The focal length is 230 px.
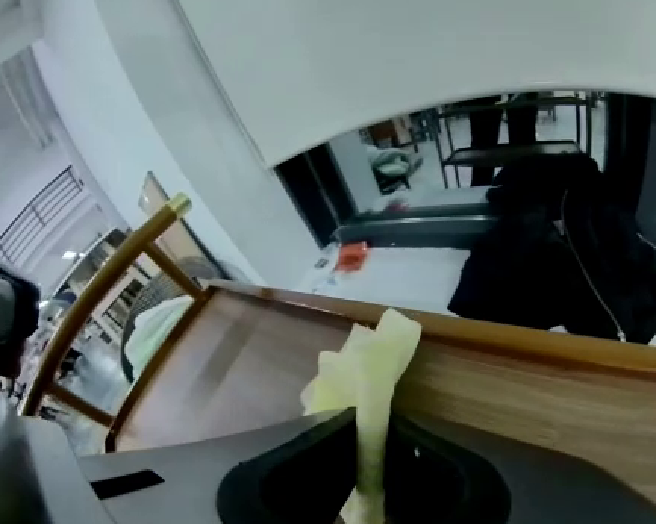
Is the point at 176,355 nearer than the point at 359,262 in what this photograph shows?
Yes

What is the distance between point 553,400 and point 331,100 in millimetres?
541

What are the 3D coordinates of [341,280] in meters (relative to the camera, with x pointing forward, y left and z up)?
(0.686, -0.040, -0.056)

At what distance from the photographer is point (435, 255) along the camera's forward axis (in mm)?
577

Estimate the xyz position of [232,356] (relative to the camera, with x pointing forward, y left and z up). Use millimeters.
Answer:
(196, 90, -84)

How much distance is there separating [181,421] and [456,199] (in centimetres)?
91.4

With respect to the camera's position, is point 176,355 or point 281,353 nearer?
point 281,353

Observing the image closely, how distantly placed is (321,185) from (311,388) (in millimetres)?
800

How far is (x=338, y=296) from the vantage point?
2.090 ft

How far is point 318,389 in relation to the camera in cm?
12.0

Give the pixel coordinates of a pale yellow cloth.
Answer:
[365,361]

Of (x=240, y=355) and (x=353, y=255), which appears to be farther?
(x=353, y=255)

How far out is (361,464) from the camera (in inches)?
3.06

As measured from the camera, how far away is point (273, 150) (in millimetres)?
626

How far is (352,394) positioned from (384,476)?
4.5 cm

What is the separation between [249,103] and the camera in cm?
55.8

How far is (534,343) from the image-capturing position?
0.249ft

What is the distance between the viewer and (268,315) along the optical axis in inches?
8.25
